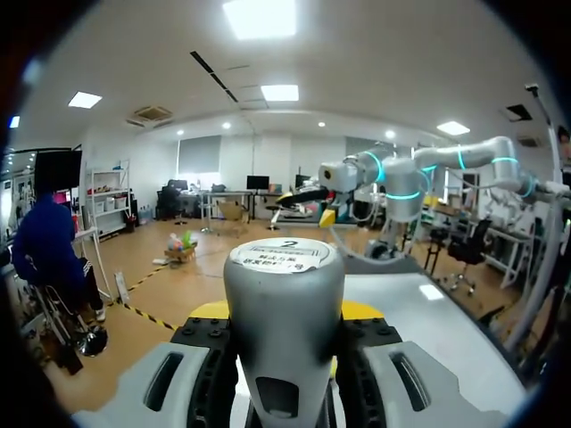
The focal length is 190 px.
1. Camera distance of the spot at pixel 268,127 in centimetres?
450 cm
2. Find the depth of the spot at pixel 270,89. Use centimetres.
253 cm
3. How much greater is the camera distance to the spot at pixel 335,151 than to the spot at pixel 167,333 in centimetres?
371 cm
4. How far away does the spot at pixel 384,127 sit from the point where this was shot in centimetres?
359 cm
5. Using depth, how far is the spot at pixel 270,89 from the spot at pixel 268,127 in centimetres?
200 cm
